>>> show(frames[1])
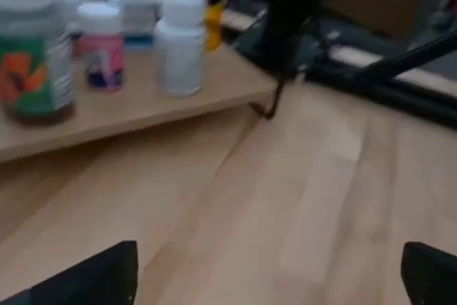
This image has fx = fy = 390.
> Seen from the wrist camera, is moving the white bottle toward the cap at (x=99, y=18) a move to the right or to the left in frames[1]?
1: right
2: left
2
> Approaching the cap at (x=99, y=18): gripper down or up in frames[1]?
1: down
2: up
2
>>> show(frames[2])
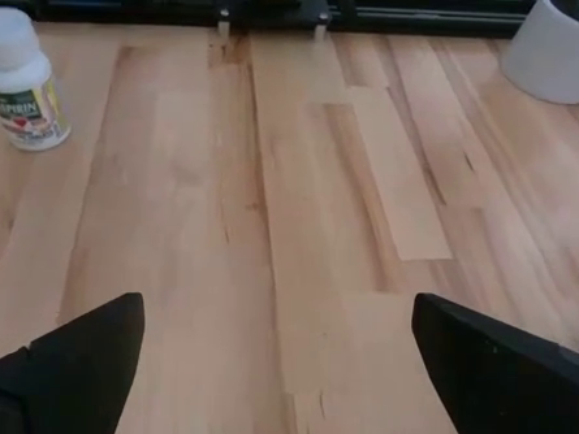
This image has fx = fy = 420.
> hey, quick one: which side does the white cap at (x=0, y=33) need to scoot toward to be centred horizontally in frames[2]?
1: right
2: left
1
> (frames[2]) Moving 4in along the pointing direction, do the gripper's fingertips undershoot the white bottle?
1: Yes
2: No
1
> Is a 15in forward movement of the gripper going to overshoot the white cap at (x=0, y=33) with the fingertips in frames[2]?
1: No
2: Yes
2
